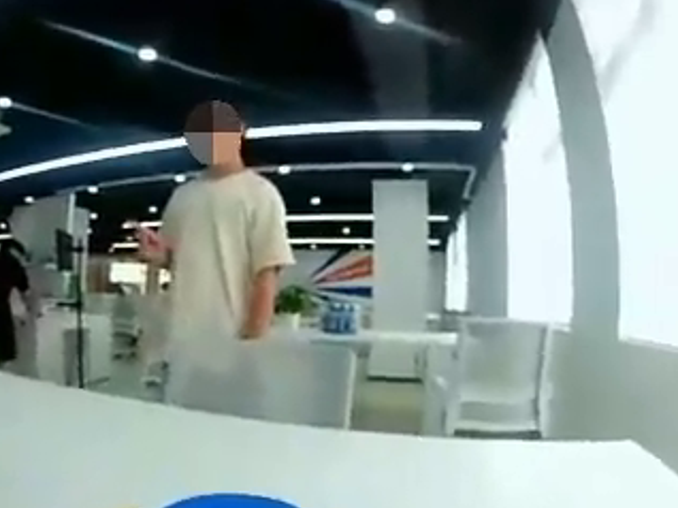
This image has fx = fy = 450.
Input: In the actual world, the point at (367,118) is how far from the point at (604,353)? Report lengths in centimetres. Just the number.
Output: 297.2
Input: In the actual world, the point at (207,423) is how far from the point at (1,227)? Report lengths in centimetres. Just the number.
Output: 497.2
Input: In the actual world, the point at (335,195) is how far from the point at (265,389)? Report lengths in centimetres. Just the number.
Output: 470.1
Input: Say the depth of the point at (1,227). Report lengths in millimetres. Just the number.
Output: 4174
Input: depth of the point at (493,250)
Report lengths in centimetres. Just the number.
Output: 481.5
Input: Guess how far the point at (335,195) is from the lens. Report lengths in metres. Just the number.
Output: 5.571
